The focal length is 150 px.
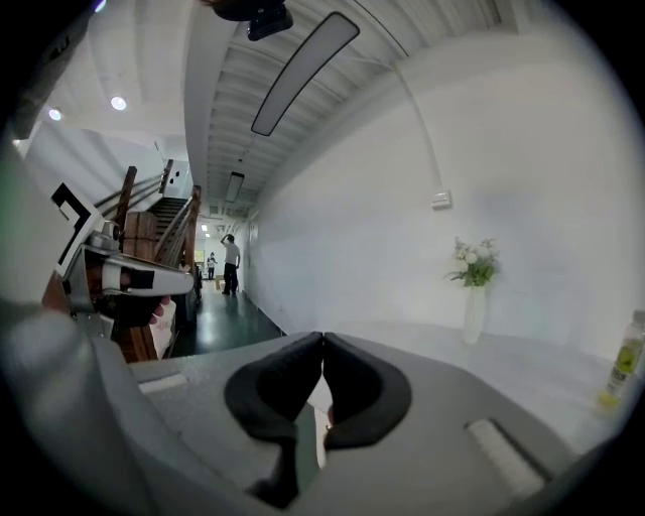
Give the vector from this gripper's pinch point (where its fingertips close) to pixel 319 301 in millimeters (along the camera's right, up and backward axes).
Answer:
(-25, -320, -1165)

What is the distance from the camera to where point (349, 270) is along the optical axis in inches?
40.25

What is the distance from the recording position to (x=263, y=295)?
2.589 m

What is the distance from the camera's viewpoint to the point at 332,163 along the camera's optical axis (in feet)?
3.907

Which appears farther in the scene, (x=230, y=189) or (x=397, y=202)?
(x=230, y=189)

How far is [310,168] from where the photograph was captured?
4.795 feet

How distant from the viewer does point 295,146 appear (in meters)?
1.805

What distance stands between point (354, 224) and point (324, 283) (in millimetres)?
538

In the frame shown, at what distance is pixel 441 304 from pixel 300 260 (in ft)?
4.119

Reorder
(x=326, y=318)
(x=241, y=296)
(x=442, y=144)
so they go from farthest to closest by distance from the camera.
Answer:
(x=241, y=296) > (x=326, y=318) > (x=442, y=144)

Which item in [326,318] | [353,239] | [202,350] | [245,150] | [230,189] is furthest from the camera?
[230,189]

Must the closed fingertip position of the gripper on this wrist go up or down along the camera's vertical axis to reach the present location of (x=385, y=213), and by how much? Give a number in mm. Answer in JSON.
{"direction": "up", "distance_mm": 309}

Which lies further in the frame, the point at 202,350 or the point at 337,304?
the point at 202,350

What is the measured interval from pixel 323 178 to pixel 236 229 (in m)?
3.902

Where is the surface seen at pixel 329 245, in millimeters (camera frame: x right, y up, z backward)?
(42, 102, -1196)

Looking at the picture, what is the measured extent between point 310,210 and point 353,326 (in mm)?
1079

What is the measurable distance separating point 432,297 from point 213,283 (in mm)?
5488

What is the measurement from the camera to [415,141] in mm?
635

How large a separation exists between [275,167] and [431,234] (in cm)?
259.3

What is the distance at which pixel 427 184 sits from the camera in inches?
24.20

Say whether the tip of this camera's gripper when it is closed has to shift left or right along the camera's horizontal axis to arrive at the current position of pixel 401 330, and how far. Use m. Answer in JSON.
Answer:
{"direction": "right", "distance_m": 0.411}

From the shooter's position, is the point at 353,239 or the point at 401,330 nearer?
the point at 401,330

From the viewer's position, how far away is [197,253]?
391.0 centimetres

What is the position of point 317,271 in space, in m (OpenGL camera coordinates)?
(-0.050, -0.115, -1.303)

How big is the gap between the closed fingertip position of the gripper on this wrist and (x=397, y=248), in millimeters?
764

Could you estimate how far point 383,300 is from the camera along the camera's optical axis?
80.5 centimetres

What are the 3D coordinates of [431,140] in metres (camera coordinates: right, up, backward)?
(0.554, 0.604, -0.566)
